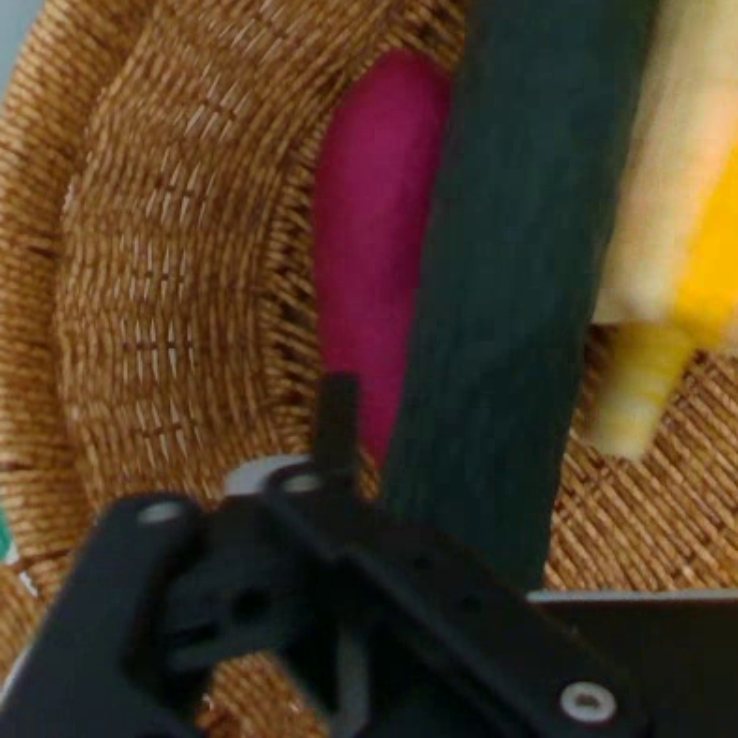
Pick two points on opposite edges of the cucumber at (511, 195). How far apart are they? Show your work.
True size ~ 3.5 cm
Opposite edges: (439, 181), (613, 216)
Apparent size = sqrt((613 - 439)**2 + (216 - 181)**2) = 177 px
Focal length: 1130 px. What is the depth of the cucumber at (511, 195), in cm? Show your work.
Distance = focal length * true size / apparent size = 1130 * 3.5 / 177 = 22.3 cm
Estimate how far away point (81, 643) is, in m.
0.11
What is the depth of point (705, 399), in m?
0.28
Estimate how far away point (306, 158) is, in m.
0.31
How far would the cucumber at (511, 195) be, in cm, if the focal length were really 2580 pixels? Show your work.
Distance = focal length * true size / apparent size = 2580 * 3.5 / 177 = 51.0 cm
